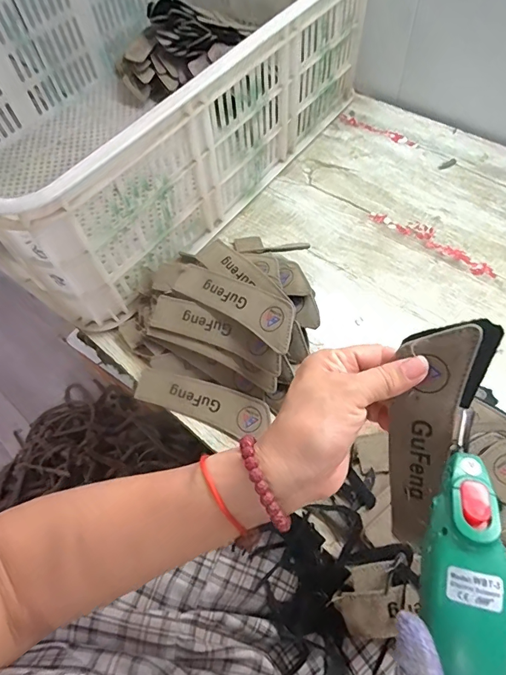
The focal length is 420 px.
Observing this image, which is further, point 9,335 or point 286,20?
point 9,335

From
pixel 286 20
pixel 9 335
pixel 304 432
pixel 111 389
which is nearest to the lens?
pixel 304 432

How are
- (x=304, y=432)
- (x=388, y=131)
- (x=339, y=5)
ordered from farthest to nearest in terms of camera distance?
1. (x=388, y=131)
2. (x=339, y=5)
3. (x=304, y=432)

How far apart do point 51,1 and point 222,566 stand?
0.84 meters

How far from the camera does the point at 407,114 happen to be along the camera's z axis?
0.70 meters

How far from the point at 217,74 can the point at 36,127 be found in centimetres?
45.6

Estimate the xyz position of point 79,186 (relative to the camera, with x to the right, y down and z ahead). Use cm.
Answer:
(-14.4, -12.6, 34.7)

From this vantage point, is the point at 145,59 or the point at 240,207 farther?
the point at 145,59

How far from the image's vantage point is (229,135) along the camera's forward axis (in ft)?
1.62

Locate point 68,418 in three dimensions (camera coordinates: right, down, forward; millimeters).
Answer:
(-432, 191, 977)

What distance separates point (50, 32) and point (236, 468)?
0.80 meters

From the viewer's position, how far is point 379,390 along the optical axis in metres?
0.25

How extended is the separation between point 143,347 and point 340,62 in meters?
0.52

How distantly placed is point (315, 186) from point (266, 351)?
1.056ft

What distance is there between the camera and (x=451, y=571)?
211 mm

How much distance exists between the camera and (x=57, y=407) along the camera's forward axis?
105.6 cm

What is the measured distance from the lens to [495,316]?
475 millimetres

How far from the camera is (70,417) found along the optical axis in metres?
0.98

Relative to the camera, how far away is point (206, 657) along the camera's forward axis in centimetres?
35.3

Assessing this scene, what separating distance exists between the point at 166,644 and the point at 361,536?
185mm

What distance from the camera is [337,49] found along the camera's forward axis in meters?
0.59

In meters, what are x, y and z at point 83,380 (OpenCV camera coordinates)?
(-0.449, 0.114, 1.104)

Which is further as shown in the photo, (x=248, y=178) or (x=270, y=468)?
(x=248, y=178)
